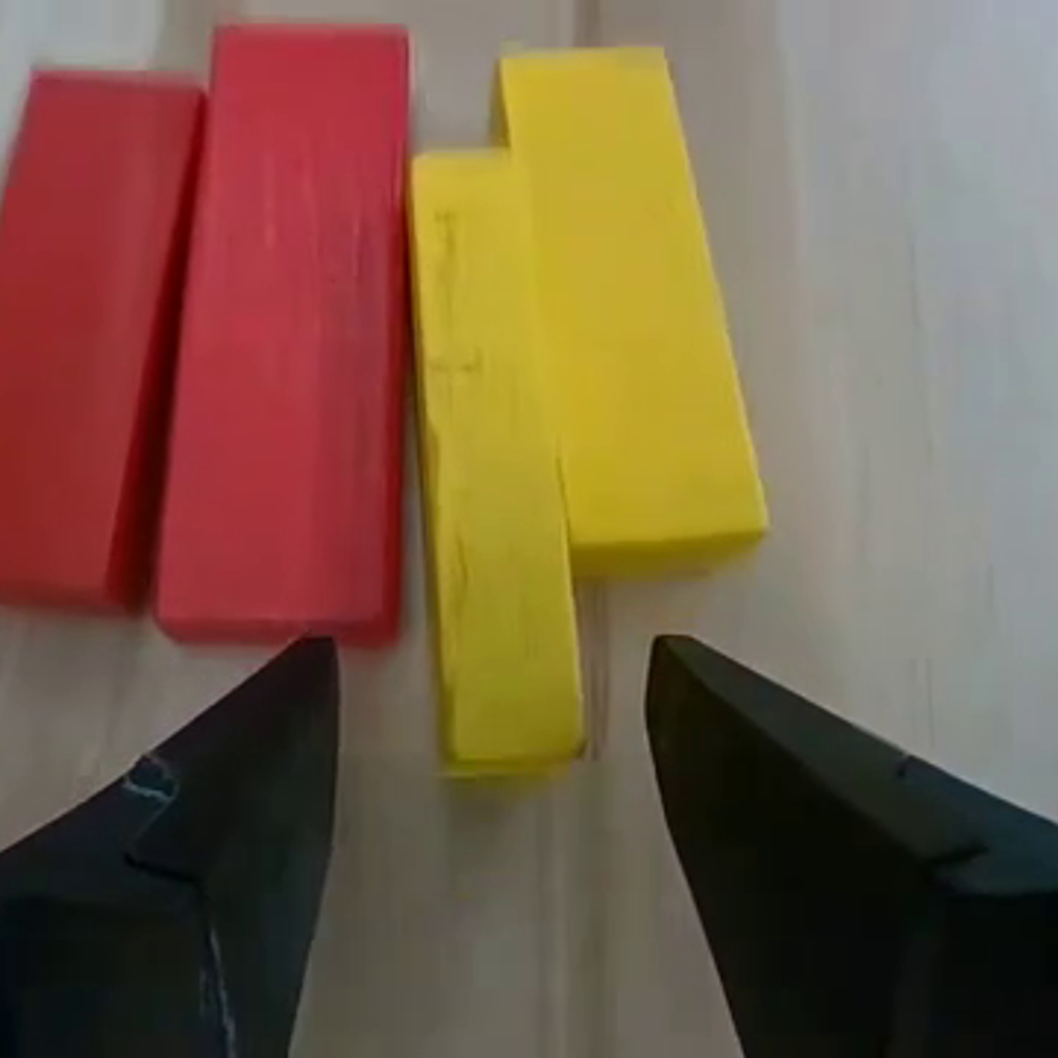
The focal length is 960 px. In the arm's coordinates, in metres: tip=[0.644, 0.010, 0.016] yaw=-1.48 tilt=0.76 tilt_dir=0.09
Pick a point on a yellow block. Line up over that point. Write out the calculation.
Yellow block: pixel (668, 509)
Going straight down, the gripper lands at: (518, 683)
Gap right in the picture ≈ 0.020 m
Gap up in the picture ≈ 0.021 m
Picture right, in the arm's axes = (cos(yaw), sin(yaw)) = (cos(-1.48), sin(-1.48)) = (0.091, -0.996)
Picture up, in the arm's axes = (-sin(yaw), cos(yaw)) = (0.996, 0.091)
Move = gap right × picture right + gap up × picture up = 0.020 × (0.091, -0.996) + 0.021 × (0.996, 0.091) = (0.023, -0.018) m
Target = tip + move = (0.644, 0.010) + (0.023, -0.018) = (0.667, -0.008) m
Length of the move = √(0.023² + (-0.018)²) = 0.029 m
Lined up before the move (within 0.02 m)? 0.029 ≥ 0.02, so no
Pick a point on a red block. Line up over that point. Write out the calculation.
Red block: pixel (33, 533)
Going straight down, the gripper lands at: (518, 683)
Gap right in the picture ≈ -0.058 m
Gap up in the picture ≈ 0.018 m
Picture right, in the arm's axes = (cos(yaw), sin(yaw)) = (cos(-1.48), sin(-1.48)) = (0.091, -0.996)
Picture up, in the arm's axes = (-sin(yaw), cos(yaw)) = (0.996, 0.091)
Move = gap right × picture right + gap up × picture up = -0.058 × (0.091, -0.996) + 0.018 × (0.996, 0.091) = (0.013, 0.059) m
Target = tip + move = (0.644, 0.010) + (0.013, 0.059) = (0.657, 0.069) m
Length of the move = √(0.013² + 0.059²) = 0.060 m
Lined up before the move (within 0.02 m)? 0.060 ≥ 0.02, so no
